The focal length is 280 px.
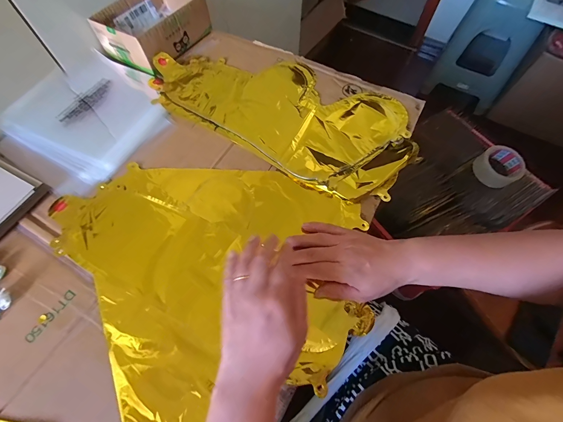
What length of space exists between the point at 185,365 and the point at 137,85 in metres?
0.540

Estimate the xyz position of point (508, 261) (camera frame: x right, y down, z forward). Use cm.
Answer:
(25.6, 5.7, 31.2)

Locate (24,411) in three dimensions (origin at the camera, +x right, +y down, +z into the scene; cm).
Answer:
(-26.4, 20.7, 28.5)

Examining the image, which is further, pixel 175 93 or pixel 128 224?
pixel 175 93

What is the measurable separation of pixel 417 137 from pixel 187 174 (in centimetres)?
63.0

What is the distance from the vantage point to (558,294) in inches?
11.74

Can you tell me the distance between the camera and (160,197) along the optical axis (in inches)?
15.67

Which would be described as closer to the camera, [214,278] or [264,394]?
[264,394]

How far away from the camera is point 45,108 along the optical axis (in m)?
0.516

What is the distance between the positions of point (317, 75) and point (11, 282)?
568mm

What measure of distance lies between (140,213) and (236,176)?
0.471 ft

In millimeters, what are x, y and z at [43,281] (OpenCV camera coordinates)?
(-299, 89, 348)

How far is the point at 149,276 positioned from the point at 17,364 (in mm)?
158

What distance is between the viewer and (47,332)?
32.1 cm

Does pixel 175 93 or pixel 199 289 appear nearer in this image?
pixel 199 289

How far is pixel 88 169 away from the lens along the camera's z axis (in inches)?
16.75

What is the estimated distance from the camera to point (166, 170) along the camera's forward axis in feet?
1.372

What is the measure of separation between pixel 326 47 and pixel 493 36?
0.919m

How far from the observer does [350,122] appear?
0.469 metres

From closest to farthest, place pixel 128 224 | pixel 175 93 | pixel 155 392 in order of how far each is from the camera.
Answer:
pixel 155 392 → pixel 128 224 → pixel 175 93

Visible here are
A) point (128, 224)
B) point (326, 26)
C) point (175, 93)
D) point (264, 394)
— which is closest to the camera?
point (264, 394)

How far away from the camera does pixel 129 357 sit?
307 mm

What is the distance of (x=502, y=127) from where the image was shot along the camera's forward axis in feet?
4.943
